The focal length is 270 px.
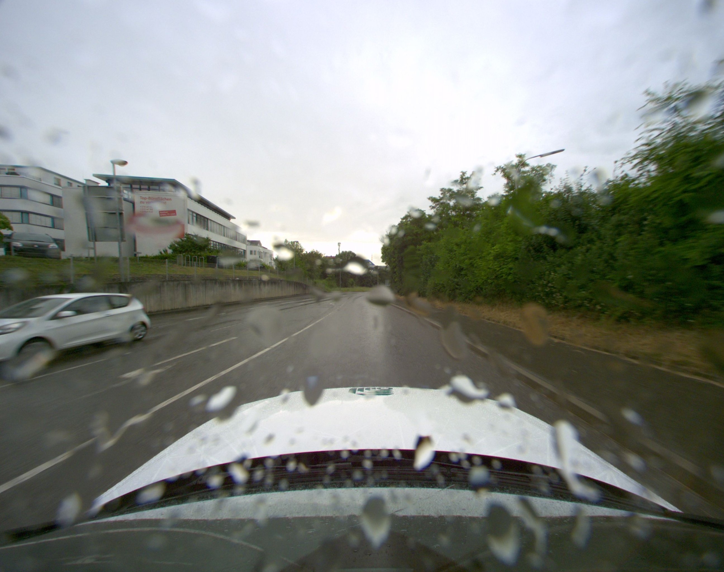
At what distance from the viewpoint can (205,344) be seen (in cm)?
744

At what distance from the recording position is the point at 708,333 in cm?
461

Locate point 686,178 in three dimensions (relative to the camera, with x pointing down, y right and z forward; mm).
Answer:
(-1916, 5841, 4958)

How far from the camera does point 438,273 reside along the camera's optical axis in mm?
19239

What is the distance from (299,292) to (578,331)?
38.9m

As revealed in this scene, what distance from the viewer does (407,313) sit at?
1509cm

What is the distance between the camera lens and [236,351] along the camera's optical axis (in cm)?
655

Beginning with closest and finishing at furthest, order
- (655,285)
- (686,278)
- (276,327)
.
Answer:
(686,278) → (655,285) → (276,327)

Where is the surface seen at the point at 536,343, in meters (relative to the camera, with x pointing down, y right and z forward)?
(1.37, 4.02, 6.42)

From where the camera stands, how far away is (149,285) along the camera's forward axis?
15344 mm

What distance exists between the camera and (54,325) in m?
6.24

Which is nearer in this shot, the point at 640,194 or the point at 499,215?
the point at 640,194

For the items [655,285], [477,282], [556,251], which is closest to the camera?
[655,285]

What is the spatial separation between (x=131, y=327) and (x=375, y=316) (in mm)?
9495

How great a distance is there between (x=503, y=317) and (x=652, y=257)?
503cm

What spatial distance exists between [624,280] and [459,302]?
10353 mm

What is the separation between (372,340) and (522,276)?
238 inches

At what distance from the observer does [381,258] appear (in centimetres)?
4445

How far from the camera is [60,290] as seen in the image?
11.1 metres

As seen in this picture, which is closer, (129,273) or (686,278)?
(686,278)

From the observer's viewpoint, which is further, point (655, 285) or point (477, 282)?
point (477, 282)

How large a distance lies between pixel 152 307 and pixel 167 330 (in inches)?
46.3

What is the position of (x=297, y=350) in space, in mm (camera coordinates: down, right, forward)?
(1632, -1723, 6733)
